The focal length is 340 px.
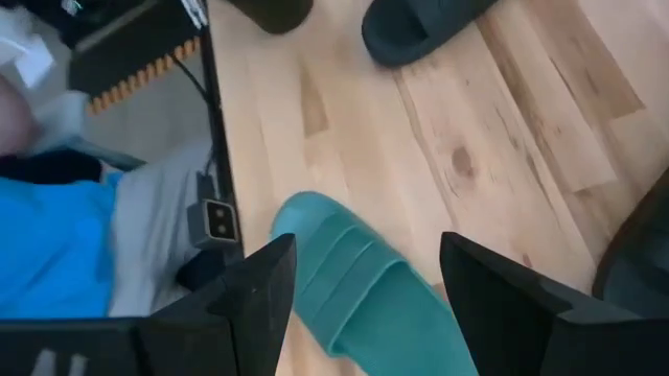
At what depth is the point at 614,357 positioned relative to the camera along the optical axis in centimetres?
4.7

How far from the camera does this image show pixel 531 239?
292mm

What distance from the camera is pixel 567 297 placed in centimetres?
6.5

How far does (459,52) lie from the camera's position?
357mm

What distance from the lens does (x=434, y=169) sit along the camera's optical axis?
334 millimetres

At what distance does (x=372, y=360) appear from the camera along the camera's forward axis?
0.939 feet

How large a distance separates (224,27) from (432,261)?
1.432ft

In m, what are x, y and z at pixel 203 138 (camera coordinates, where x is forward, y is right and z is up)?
(0.448, -0.184, 0.067)

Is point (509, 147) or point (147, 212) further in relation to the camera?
point (147, 212)

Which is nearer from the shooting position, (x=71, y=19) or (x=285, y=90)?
(x=285, y=90)

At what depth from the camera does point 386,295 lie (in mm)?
298

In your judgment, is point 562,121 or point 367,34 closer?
point 562,121

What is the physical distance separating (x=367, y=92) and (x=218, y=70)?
0.23m

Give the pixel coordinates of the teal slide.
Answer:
(366, 292)

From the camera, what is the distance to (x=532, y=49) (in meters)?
0.33

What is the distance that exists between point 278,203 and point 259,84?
16.8 cm

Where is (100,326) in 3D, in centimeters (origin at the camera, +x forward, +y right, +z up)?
(3.5, -2.5, -1.4)

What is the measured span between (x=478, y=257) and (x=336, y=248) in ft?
0.68
